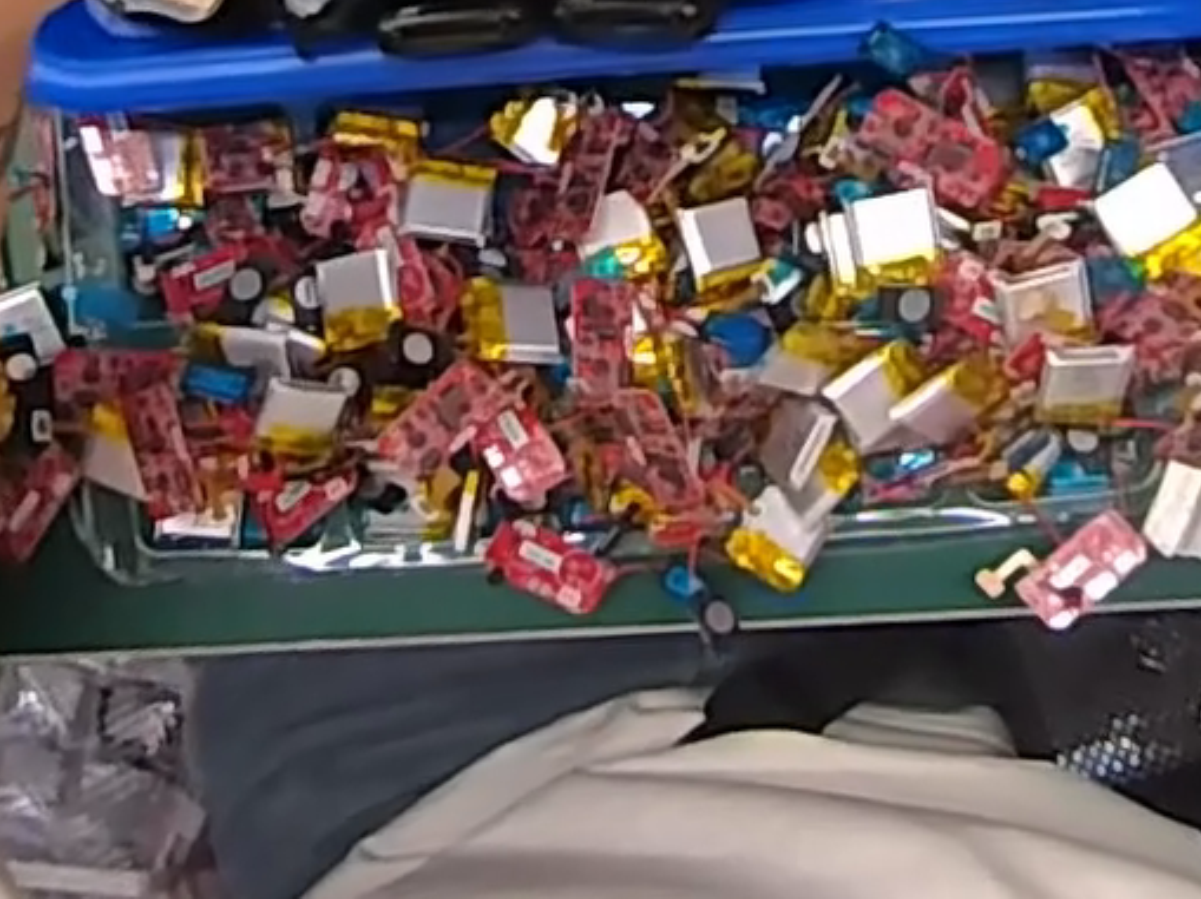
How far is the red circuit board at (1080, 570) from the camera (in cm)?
33.8
